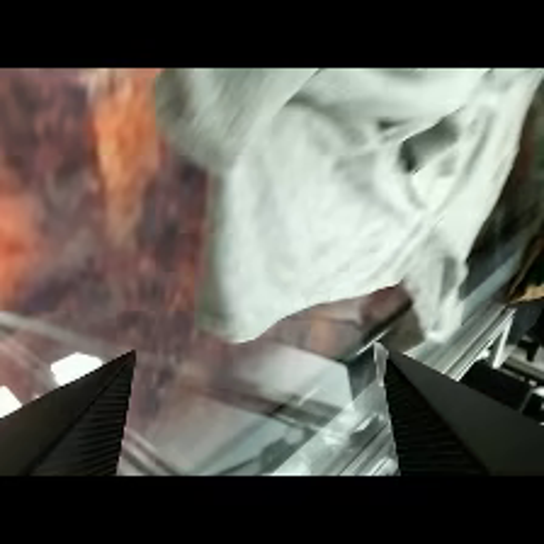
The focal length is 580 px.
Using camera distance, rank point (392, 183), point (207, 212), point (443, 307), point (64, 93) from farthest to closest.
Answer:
point (443, 307)
point (392, 183)
point (207, 212)
point (64, 93)

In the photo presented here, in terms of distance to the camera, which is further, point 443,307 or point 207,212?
point 443,307

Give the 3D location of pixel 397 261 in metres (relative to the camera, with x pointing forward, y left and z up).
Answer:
(0.470, -0.115, 0.016)

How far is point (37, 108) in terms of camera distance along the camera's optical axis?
0.193m

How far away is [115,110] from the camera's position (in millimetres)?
216

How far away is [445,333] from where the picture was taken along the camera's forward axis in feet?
2.086

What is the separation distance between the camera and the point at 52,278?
224 millimetres

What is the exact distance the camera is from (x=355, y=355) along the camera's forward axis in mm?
486

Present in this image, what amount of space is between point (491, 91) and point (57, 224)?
16.03 inches

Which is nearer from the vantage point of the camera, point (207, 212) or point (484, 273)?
point (207, 212)

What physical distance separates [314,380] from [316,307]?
0.069m

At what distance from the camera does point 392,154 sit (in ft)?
1.273

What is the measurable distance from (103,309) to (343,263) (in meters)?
0.198

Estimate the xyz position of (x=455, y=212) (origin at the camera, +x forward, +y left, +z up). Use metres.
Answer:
(0.534, -0.185, 0.063)

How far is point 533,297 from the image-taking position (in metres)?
0.851

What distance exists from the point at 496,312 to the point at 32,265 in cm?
70.1

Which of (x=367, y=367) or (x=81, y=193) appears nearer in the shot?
(x=81, y=193)

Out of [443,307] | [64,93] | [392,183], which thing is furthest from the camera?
[443,307]

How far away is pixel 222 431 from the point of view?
1.204ft

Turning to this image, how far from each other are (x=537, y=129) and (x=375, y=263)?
0.335m

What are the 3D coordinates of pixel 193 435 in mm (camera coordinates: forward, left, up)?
(343, 36, -91)

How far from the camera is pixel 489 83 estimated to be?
477 mm

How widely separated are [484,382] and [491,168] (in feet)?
0.815
